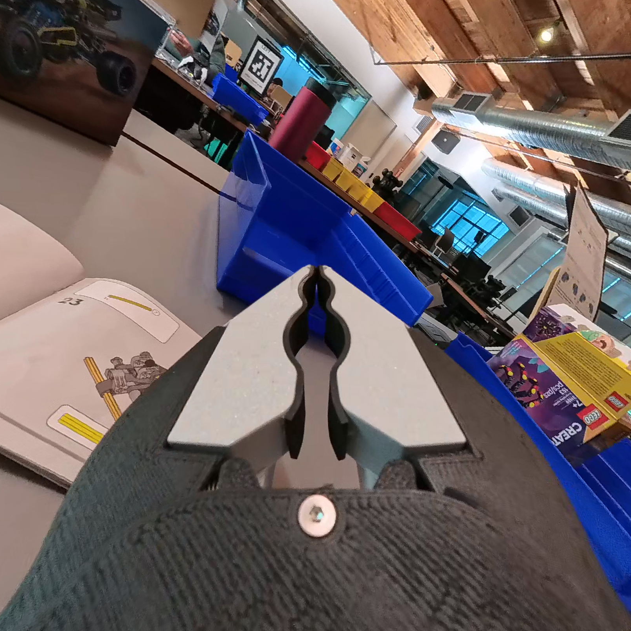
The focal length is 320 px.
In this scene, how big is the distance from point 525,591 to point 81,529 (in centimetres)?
6.7

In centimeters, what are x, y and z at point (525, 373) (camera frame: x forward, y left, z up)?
(40.6, -26.9, -7.1)

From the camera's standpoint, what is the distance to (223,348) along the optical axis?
87 millimetres

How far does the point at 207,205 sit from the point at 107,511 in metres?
0.409

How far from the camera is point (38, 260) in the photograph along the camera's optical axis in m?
0.165

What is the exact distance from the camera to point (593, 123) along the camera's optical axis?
3178 millimetres

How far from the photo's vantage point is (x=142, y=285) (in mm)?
220

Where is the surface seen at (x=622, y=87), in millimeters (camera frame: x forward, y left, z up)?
(3095, -3185, 2383)

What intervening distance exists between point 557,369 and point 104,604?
1.506 ft

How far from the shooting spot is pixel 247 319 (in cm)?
9.8

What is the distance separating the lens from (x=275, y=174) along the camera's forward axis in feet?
1.546

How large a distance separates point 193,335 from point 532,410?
0.397 meters

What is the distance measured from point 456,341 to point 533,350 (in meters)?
0.092

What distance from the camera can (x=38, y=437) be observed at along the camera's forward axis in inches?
4.59

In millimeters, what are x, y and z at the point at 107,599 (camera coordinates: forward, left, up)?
(44, 27, -37)

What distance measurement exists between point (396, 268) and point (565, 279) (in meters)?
0.650

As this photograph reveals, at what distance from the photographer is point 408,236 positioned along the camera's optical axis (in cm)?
214.4

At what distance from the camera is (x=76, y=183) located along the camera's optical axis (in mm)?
257
